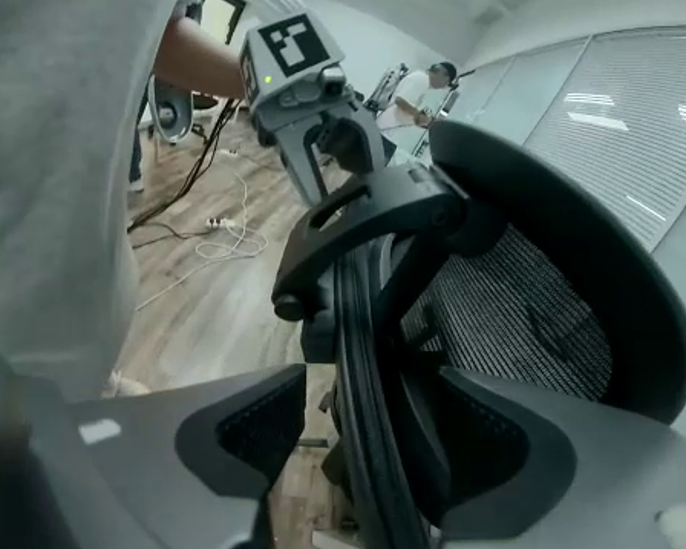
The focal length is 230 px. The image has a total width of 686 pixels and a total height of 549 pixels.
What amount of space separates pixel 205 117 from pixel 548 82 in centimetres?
379.9

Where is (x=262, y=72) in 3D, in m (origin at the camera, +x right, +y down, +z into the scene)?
(-0.077, -0.175, 0.159)

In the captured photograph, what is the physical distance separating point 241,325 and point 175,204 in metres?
1.135

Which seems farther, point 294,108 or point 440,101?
point 440,101

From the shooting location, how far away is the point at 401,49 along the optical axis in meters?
3.156

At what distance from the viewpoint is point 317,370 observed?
1132mm

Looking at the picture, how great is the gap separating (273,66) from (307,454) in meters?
1.172

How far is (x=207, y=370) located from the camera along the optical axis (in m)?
0.947

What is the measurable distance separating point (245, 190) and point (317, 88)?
7.003 ft

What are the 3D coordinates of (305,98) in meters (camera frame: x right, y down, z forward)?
(-0.042, -0.173, 0.195)

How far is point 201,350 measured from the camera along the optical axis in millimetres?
992

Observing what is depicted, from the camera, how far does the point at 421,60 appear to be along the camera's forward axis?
10.523 feet

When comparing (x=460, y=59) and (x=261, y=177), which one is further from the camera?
(x=460, y=59)

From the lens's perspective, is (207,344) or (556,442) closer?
(556,442)

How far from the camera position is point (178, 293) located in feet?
3.676

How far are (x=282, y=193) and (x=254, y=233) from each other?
0.800 metres

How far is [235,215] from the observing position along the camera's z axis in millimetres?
1748

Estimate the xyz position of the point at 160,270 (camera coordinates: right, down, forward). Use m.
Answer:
(-1.035, -0.007, 1.149)

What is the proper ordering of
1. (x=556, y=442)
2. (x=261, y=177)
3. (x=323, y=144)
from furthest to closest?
1. (x=261, y=177)
2. (x=323, y=144)
3. (x=556, y=442)

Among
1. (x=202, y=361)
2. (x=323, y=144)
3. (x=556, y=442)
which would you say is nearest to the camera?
(x=556, y=442)

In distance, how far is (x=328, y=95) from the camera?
0.201 m

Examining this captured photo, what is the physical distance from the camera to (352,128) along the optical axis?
0.235 metres

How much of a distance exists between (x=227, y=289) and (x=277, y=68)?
130.0 centimetres
